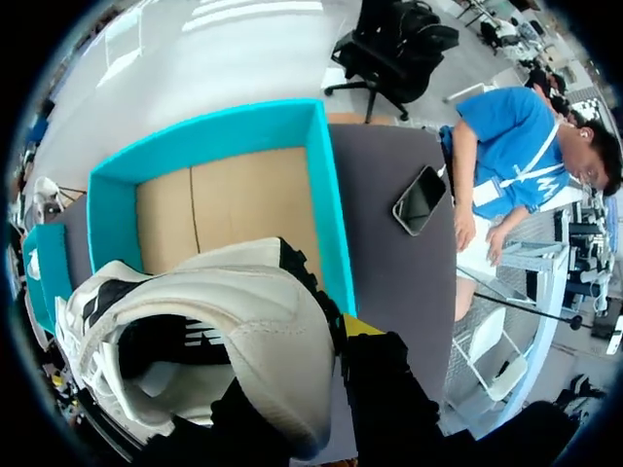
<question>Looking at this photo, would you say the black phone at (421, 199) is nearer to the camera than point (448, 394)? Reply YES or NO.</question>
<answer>YES.</answer>
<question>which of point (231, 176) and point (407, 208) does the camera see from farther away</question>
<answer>point (407, 208)</answer>
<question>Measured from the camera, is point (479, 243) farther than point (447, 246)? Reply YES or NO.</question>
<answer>YES.</answer>
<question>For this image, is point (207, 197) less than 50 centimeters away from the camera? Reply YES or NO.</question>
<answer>YES.</answer>
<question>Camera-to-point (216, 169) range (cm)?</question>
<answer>30.3</answer>
